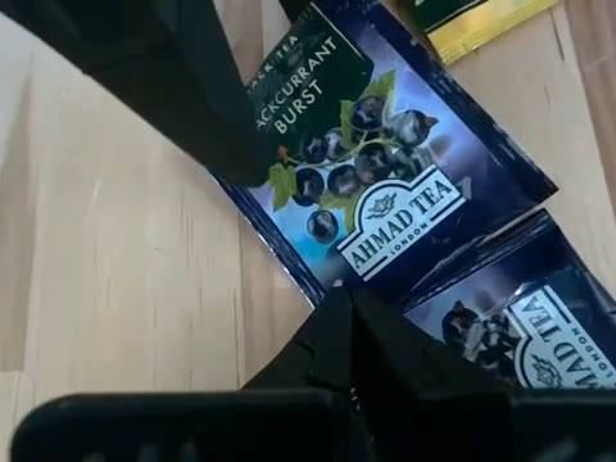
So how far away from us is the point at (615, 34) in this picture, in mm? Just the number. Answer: 98
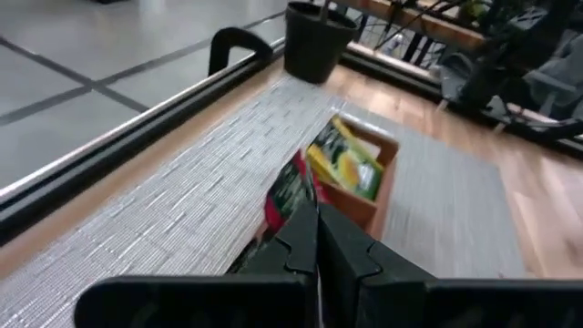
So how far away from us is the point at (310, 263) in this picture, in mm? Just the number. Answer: 63
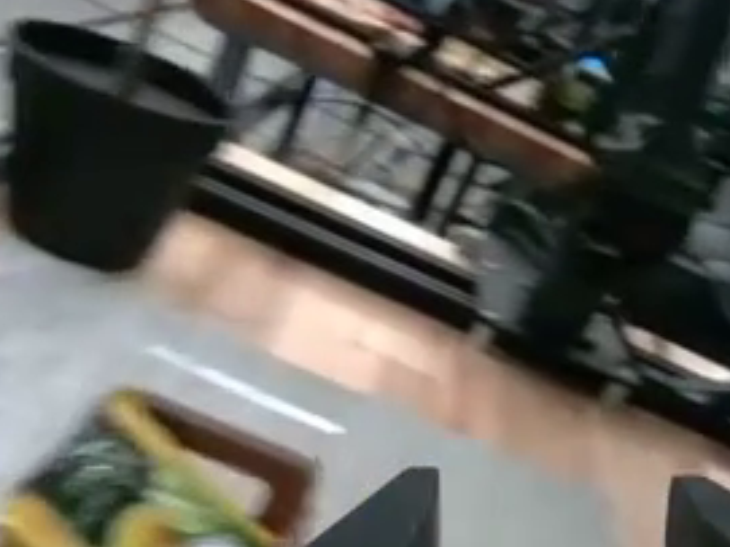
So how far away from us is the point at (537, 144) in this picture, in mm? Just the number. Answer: 1610
